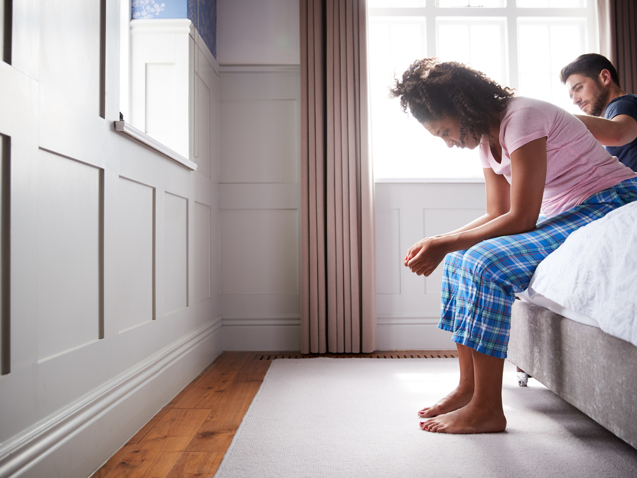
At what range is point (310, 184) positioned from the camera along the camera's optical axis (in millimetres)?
2205

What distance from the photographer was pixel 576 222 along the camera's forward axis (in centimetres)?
111

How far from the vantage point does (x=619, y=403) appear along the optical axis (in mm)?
762

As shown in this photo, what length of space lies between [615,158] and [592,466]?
0.83 meters

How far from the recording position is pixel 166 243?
5.12 feet

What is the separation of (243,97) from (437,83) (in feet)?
4.75

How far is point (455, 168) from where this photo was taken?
97.4 inches

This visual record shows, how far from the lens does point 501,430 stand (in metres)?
1.09

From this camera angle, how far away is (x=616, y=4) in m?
2.28

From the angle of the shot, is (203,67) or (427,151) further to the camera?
(427,151)

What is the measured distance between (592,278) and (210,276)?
5.73ft

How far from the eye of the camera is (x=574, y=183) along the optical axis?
1167mm

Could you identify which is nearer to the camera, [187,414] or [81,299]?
[81,299]

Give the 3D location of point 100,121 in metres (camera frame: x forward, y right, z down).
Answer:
(1.11, -0.61, -0.33)

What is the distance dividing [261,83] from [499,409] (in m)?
2.07

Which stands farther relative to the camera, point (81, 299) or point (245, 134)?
point (245, 134)

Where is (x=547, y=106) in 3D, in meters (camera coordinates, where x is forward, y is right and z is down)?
(1.12, 0.66, -0.38)

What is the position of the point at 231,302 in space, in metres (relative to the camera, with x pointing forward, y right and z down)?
(2.30, -0.51, 0.37)

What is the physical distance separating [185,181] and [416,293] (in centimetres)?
141

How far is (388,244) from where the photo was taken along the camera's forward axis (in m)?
2.31

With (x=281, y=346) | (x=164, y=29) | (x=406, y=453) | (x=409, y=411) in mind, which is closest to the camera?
(x=406, y=453)

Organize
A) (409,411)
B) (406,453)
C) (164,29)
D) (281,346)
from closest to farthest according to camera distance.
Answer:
1. (406,453)
2. (409,411)
3. (164,29)
4. (281,346)

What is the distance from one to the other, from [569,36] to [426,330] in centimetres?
208
